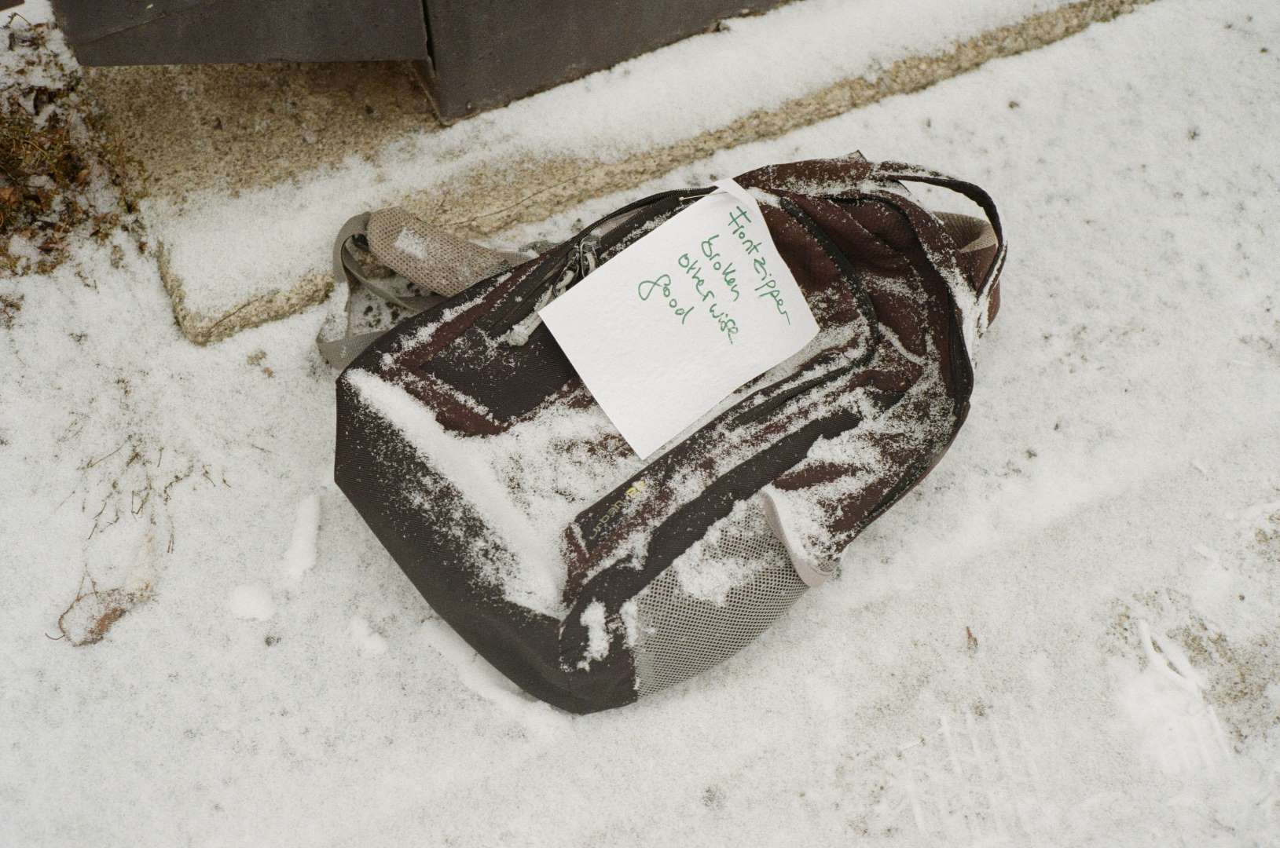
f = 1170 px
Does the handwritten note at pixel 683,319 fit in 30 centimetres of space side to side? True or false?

true

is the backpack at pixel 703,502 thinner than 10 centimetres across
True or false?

false

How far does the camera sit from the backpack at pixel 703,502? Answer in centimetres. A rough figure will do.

75 centimetres

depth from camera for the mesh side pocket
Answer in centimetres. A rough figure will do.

74 centimetres

